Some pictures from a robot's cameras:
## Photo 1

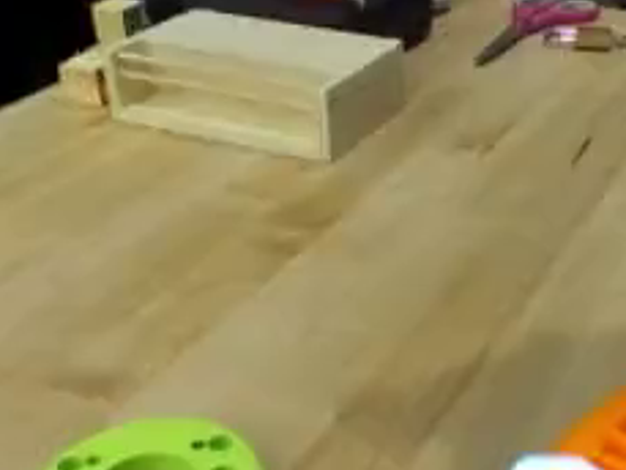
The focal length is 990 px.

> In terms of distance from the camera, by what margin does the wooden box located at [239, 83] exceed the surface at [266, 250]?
around 5.2 inches
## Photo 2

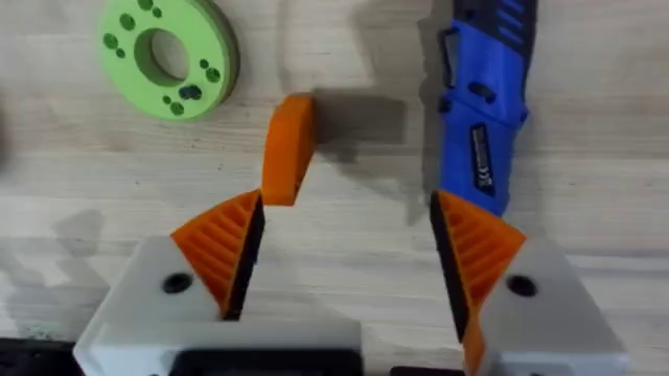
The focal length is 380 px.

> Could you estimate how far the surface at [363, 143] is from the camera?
around 11.4 inches
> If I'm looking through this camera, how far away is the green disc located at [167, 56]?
around 10.6 inches
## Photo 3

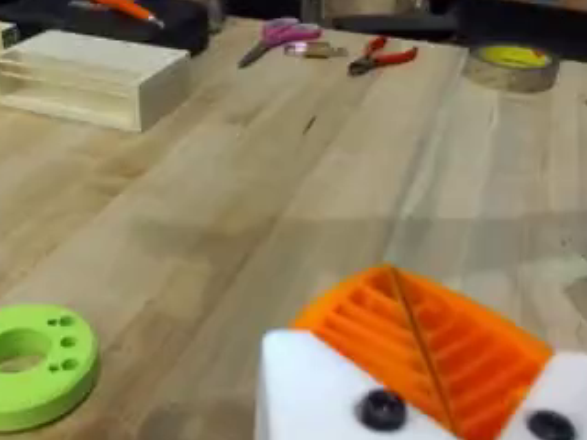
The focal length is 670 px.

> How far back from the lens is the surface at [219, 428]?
around 13.9 inches
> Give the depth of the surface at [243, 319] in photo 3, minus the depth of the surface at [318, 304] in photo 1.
-3.8 inches
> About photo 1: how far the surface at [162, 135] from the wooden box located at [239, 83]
around 2.8 inches
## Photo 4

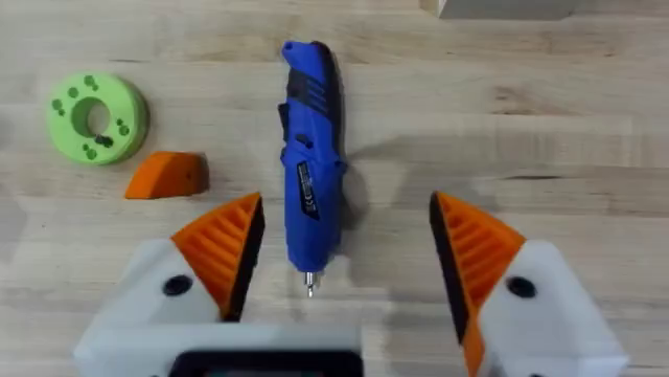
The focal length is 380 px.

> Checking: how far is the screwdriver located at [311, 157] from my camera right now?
around 12.8 inches
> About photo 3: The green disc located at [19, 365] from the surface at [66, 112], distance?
around 14.6 inches
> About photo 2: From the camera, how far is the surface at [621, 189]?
around 11.3 inches
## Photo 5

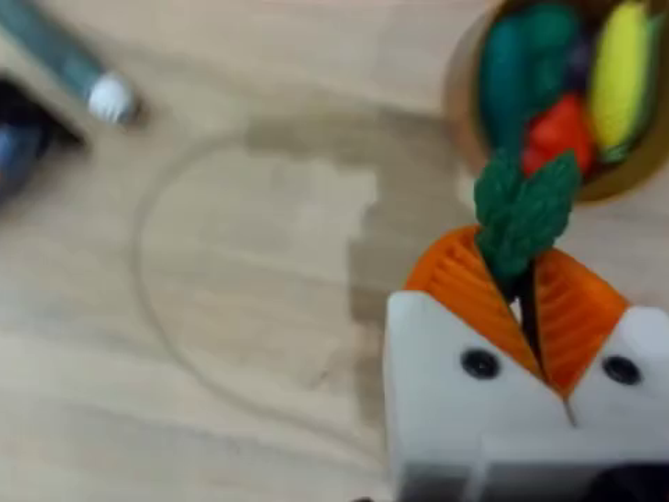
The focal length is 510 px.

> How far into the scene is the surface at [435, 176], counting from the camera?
around 16.1 inches
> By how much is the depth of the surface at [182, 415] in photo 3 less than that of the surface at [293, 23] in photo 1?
17.3 inches
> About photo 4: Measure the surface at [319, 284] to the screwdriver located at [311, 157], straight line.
around 4.9 inches
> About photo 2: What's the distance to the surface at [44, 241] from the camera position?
around 14.5 inches
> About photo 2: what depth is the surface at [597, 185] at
around 11.3 inches
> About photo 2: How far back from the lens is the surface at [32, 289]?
around 15.9 inches
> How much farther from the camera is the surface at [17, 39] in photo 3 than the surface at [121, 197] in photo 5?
13.7 inches
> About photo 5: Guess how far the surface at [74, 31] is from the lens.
around 16.8 inches
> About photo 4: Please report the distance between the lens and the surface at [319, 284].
around 14.4 inches
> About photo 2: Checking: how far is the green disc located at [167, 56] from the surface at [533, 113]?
around 10.2 inches
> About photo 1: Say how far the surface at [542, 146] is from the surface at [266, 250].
around 8.9 inches
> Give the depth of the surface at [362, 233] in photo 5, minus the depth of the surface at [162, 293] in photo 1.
-5.5 inches
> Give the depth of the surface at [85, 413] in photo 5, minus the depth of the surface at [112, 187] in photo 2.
3.2 inches
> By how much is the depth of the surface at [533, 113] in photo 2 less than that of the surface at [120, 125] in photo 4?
3.5 inches
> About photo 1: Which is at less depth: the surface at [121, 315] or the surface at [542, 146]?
the surface at [121, 315]
